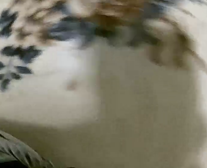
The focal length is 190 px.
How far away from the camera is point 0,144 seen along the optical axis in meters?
0.098

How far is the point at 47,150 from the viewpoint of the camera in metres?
0.118

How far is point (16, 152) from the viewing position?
0.099 m

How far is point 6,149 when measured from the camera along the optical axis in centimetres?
9.8
